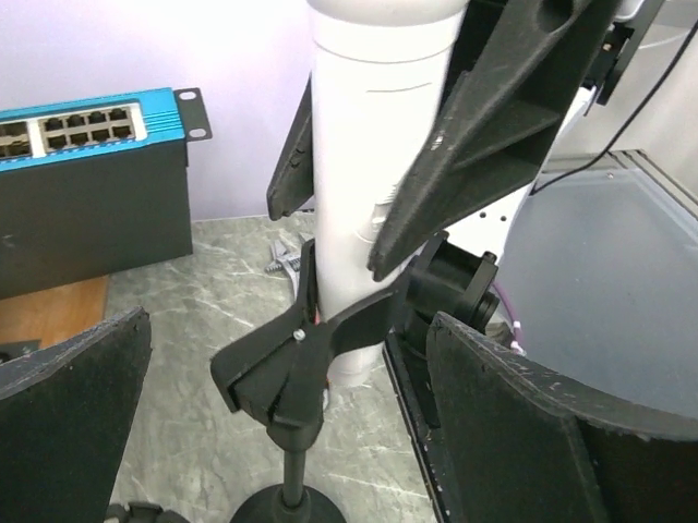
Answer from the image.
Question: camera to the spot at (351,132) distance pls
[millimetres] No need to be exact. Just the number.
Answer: 123

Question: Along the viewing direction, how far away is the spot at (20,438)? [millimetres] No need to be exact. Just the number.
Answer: 77

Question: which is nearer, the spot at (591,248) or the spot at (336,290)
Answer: spot at (336,290)

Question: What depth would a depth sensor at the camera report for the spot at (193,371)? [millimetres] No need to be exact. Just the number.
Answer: 490

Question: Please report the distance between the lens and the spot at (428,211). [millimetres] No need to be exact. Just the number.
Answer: 139

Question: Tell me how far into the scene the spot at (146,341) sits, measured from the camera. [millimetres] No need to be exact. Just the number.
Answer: 141

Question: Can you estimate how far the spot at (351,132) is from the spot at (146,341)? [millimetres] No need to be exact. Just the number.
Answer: 88

